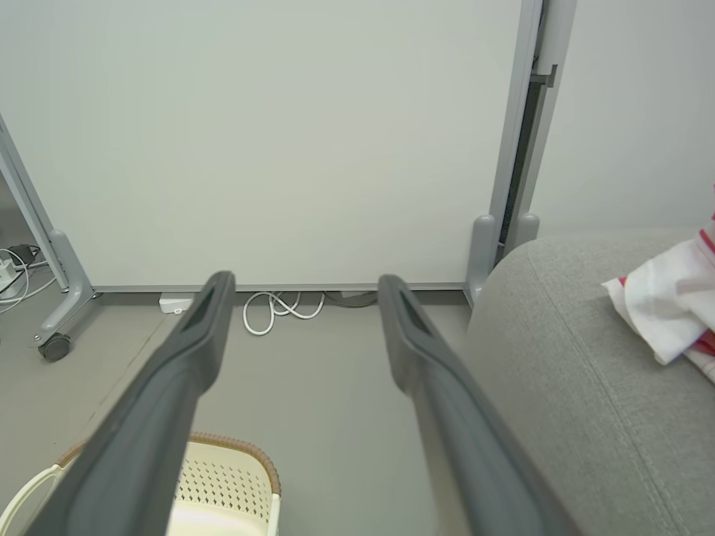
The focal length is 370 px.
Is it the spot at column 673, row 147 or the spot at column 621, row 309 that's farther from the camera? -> spot at column 673, row 147
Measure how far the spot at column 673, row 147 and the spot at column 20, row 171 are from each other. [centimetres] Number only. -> 126.7
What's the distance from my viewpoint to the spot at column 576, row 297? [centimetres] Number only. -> 36.2
